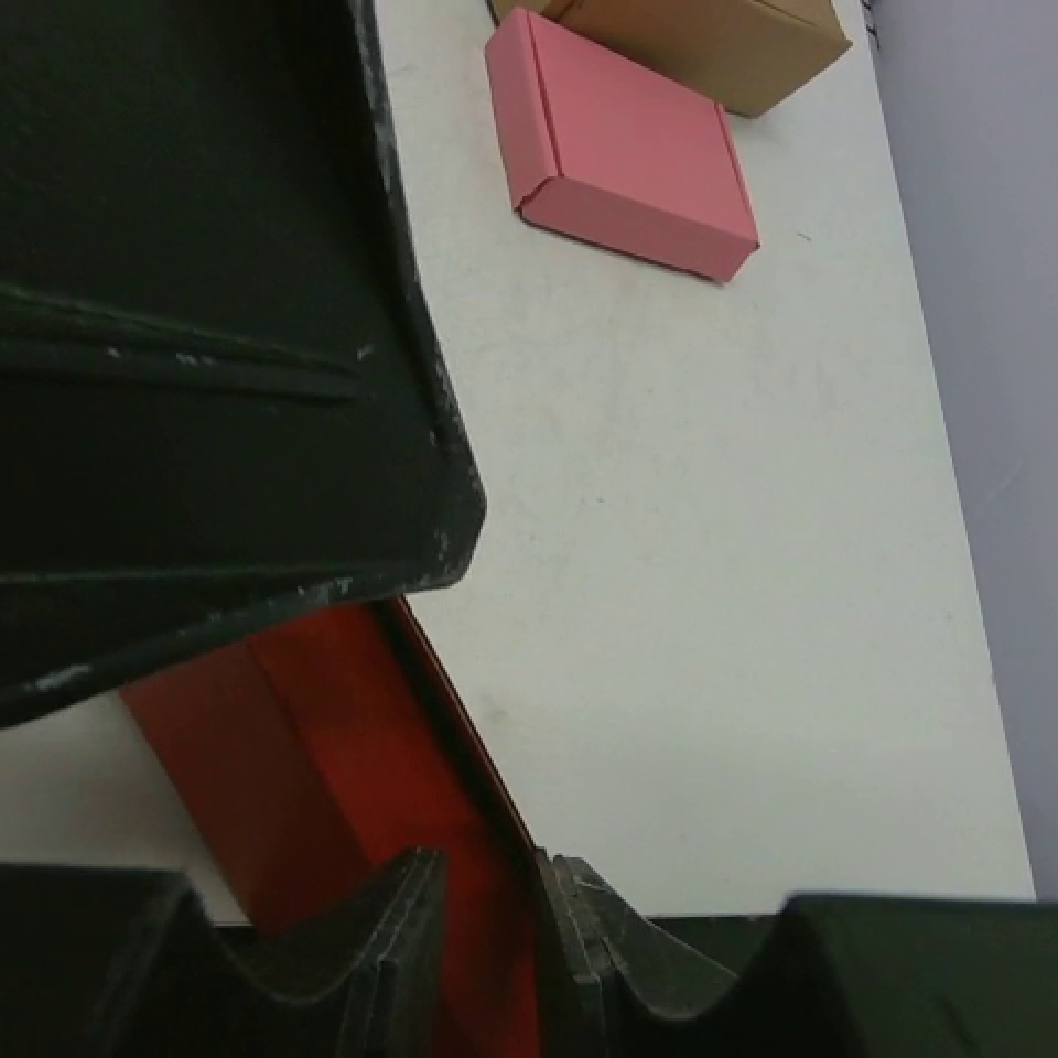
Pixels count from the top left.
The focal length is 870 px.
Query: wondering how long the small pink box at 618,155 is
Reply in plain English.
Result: I'd say 121 millimetres.
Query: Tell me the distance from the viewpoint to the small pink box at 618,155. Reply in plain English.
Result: Depth: 328 millimetres.
